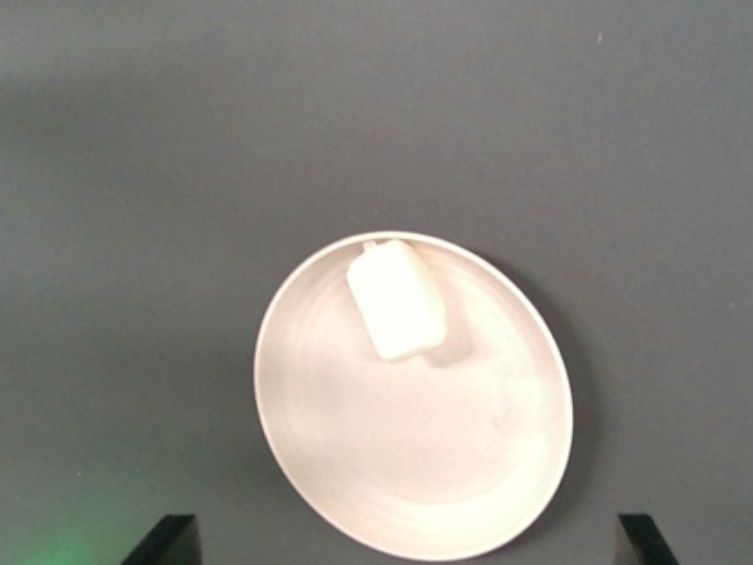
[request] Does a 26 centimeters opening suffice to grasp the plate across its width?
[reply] Yep.
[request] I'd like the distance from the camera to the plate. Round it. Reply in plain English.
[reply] In camera coordinates, the plate has a depth of 43 centimeters.
